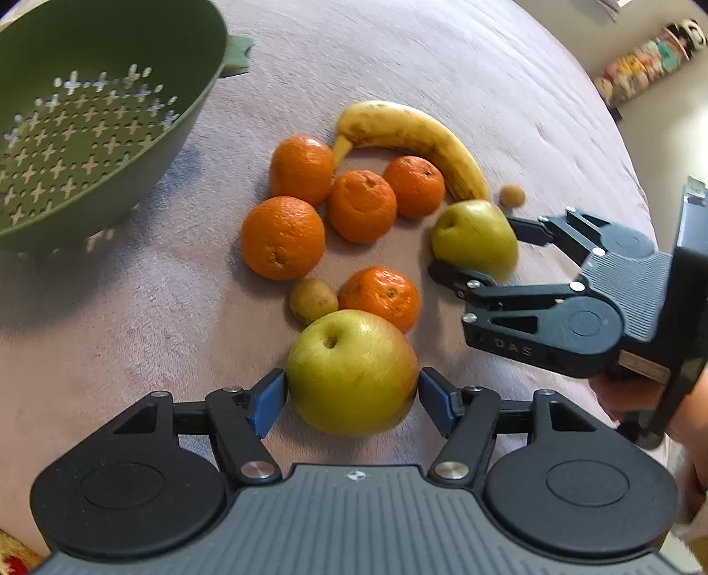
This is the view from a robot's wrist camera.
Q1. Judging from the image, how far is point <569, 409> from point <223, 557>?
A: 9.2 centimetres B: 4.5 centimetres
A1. A

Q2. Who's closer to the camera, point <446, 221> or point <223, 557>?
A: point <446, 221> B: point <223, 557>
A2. B

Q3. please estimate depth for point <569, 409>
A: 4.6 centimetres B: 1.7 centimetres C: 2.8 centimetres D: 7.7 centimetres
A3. D

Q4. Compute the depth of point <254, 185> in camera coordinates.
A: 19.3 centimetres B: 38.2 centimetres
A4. A

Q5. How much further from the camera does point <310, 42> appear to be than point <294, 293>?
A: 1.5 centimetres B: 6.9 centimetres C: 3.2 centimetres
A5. B

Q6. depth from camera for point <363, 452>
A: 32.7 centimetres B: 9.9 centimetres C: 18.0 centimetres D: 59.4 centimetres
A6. C

